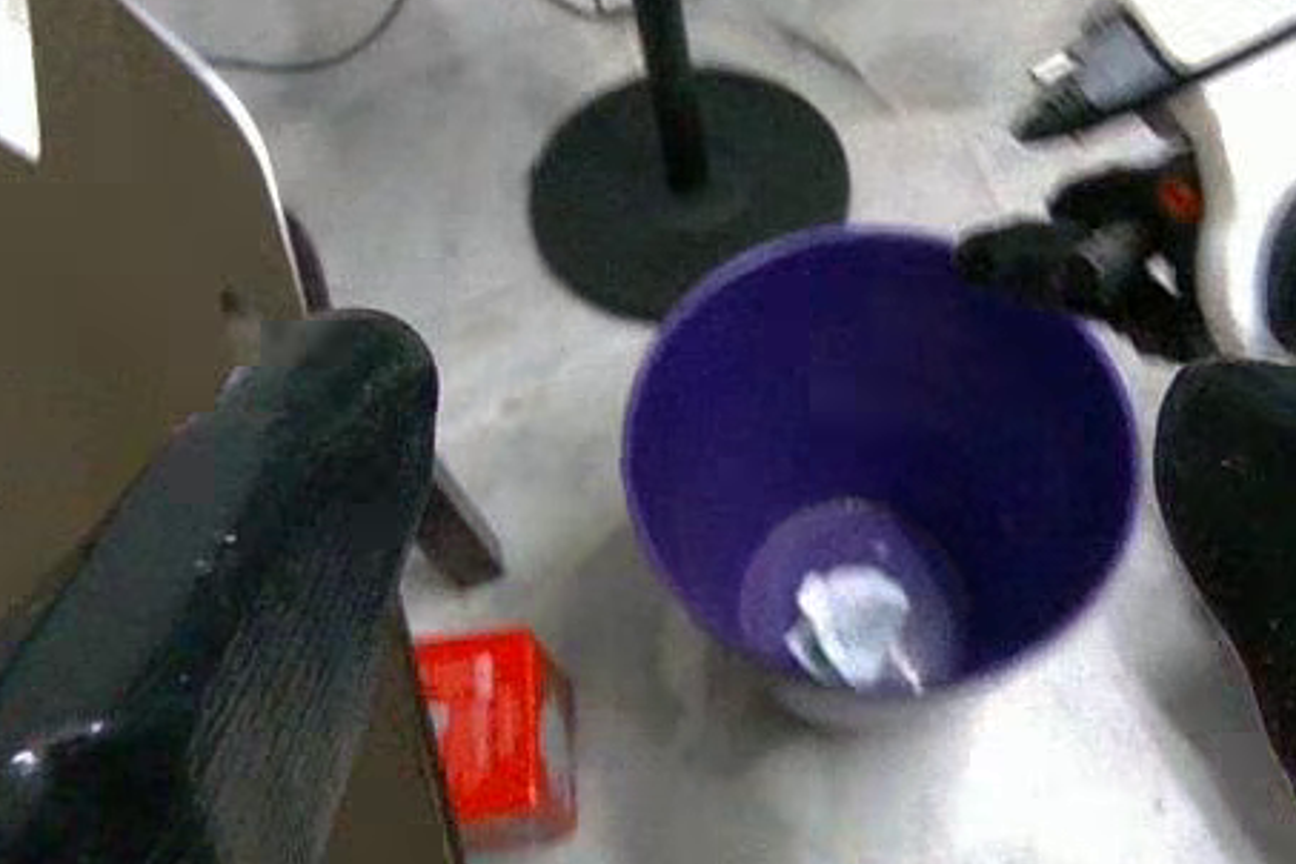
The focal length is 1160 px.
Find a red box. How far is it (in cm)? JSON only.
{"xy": [493, 722], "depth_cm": 72.3}
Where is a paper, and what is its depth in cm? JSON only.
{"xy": [853, 625], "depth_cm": 82.1}
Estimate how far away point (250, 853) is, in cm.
6.6
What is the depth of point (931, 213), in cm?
102.1
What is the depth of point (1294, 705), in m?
0.08
